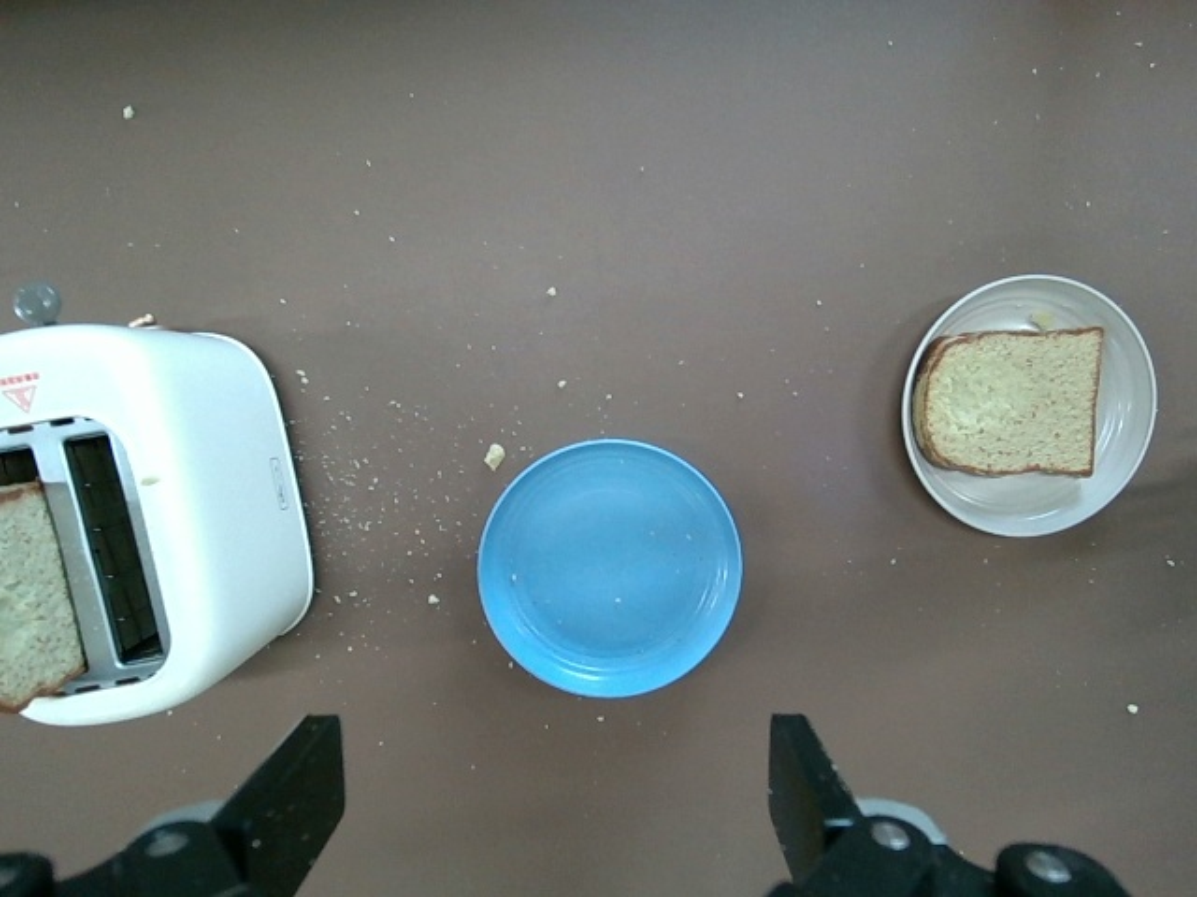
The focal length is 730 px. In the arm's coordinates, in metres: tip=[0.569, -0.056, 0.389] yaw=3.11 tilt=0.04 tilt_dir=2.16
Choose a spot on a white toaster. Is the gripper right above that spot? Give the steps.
White toaster: pixel (146, 428)
Where the gripper would land: (579, 477)
Offset right in the image ≈ -0.228 m
Offset up in the image ≈ 0.054 m
Image right, in the arm's axes = (cos(yaw), sin(yaw)) = (cos(3.11), sin(3.11)) = (-1.000, 0.032)
Image up, in the arm's axes = (-sin(yaw), cos(yaw)) = (-0.032, -1.000)
Move = offset right × image right + offset up × image up = -0.228 × (-1.000, 0.032) + 0.054 × (-0.032, -1.000) = (0.226, -0.061) m
Goal = tip + move = (0.569, -0.056) + (0.226, -0.061) = (0.795, -0.117) m
Length of the move = √(0.226² + (-0.061)²) = 0.234 m
Lined up (within 0.02 m)? 0.234 ≥ 0.02, so no
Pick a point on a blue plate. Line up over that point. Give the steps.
Blue plate: pixel (608, 555)
Where the gripper would land: (579, 477)
Offset right in the image ≈ 0.021 m
Offset up in the image ≈ -0.062 m
Image right, in the arm's axes = (cos(yaw), sin(yaw)) = (cos(3.11), sin(3.11)) = (-1.000, 0.032)
Image up, in the arm's axes = (-sin(yaw), cos(yaw)) = (-0.032, -1.000)
Move = offset right × image right + offset up × image up = 0.021 × (-1.000, 0.032) + (-0.062) × (-0.032, -1.000) = (-0.019, 0.063) m
Goal = tip + move = (0.569, -0.056) + (-0.019, 0.063) = (0.550, 0.007) m
Length of the move = √((-0.019)² + 0.063²) = 0.066 m
Lined up to begin with (within 0.02 m)? 0.066 ≥ 0.02, so no
